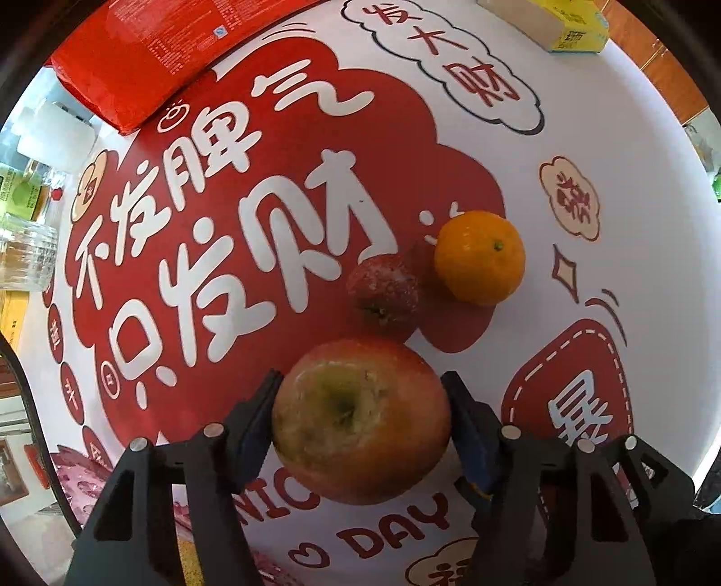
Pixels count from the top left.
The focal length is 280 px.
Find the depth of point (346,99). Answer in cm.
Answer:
It's 13.5 cm away.
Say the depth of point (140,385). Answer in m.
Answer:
About 0.140 m.
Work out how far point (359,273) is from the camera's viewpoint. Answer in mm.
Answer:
Point (359,273) sits about 107 mm away.
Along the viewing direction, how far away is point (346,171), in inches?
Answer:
That's 5.3 in.
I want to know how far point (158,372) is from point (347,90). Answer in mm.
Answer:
approx 214 mm
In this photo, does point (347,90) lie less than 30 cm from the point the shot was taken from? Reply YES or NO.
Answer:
YES
